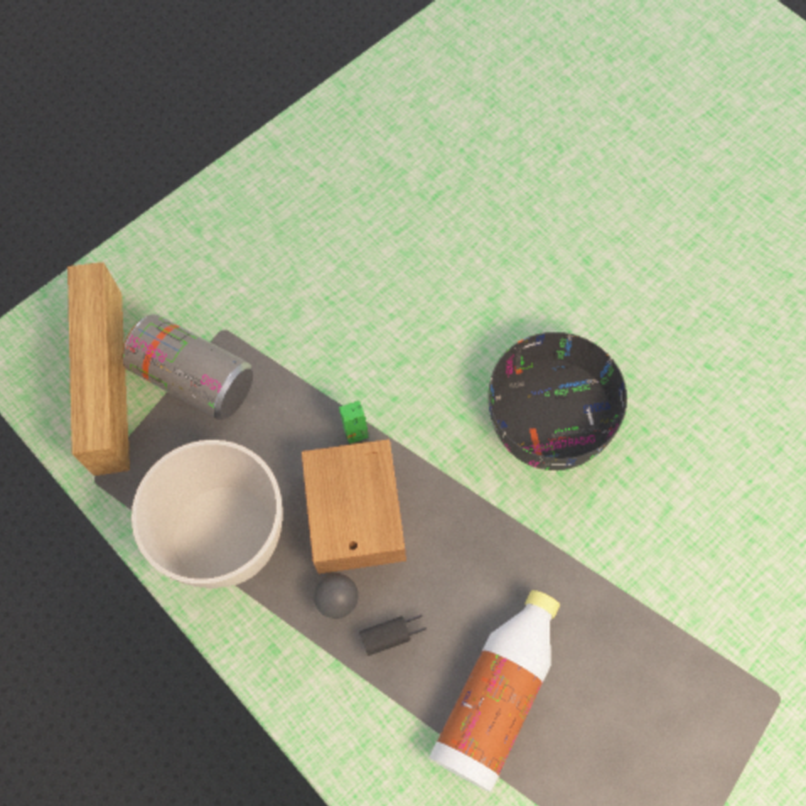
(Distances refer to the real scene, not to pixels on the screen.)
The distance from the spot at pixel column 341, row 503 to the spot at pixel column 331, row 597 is 90 mm.
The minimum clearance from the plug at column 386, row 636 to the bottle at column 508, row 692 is 59 mm.
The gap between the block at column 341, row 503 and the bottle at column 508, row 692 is 111 mm.
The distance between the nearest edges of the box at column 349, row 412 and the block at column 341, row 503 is 18 mm.
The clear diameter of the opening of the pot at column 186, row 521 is 129 mm.
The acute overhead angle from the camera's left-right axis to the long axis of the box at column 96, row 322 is 82 degrees.
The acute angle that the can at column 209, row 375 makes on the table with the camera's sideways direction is 30 degrees.
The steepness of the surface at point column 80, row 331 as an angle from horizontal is 0 degrees.
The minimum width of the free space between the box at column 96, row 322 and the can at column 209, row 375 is 7 mm.
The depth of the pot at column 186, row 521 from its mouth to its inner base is 85 mm.
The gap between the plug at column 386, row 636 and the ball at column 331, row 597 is 19 mm.
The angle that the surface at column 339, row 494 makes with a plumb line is 90 degrees.
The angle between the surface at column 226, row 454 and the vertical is 8 degrees.
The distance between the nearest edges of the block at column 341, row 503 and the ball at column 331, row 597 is 7 mm.
